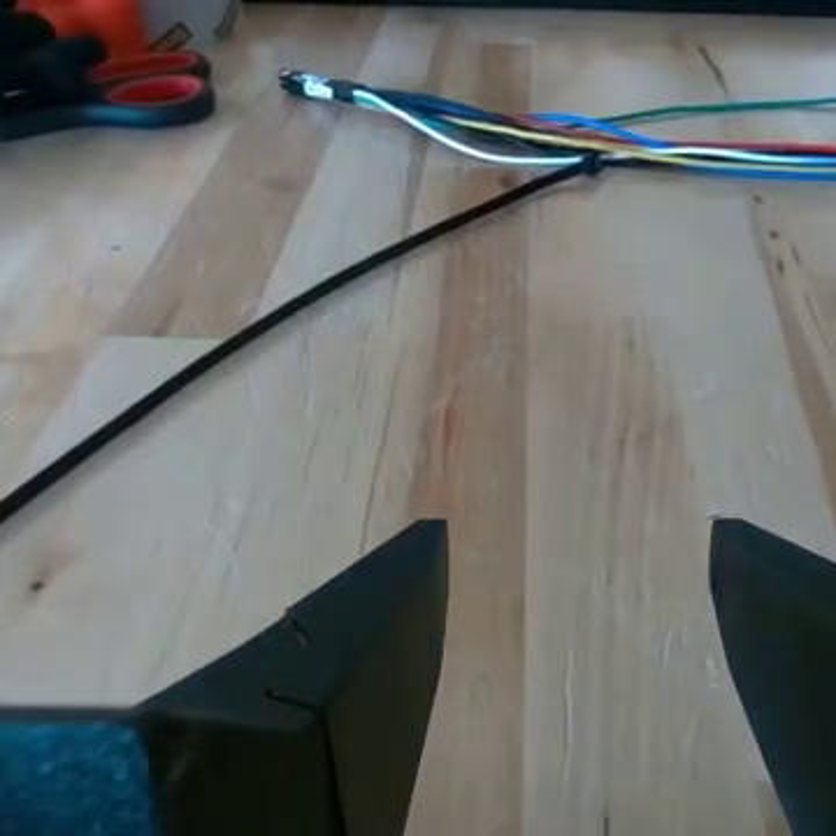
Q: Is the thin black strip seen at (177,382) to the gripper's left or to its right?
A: left
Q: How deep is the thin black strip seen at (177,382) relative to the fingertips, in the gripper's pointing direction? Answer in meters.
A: about 0.11m
